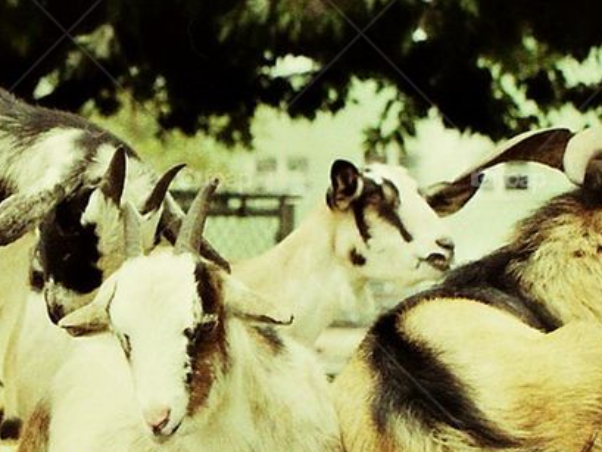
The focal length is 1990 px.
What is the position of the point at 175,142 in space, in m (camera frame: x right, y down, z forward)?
(-0.75, -0.50, 11.97)

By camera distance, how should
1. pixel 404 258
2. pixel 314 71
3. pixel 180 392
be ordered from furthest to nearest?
pixel 314 71 → pixel 404 258 → pixel 180 392

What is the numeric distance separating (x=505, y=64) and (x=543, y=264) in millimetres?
7018

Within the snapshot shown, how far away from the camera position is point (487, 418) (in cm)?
375

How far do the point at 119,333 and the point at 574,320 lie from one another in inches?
39.8

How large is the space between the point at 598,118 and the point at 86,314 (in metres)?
8.02

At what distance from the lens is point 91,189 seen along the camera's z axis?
3.81 metres

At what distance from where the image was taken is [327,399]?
405 centimetres

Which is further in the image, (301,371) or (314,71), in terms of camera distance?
(314,71)

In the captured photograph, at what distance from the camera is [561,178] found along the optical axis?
4738mm

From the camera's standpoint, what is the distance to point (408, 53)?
1127cm

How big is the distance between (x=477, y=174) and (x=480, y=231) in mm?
5545

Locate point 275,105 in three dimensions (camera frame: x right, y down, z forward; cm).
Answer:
(-15, -71, 1178)

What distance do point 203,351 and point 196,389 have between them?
0.24 feet

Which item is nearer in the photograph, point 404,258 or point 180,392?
point 180,392

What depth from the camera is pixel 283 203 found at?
10.4m

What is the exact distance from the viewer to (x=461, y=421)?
12.3 feet

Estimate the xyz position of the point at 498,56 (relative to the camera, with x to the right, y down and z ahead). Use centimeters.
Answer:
(109, -93, 1111)

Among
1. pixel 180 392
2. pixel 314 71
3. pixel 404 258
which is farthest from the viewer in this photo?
pixel 314 71

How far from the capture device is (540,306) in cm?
412

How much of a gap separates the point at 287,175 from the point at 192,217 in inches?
484

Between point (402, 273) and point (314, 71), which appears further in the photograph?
point (314, 71)

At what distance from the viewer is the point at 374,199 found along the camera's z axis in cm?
549
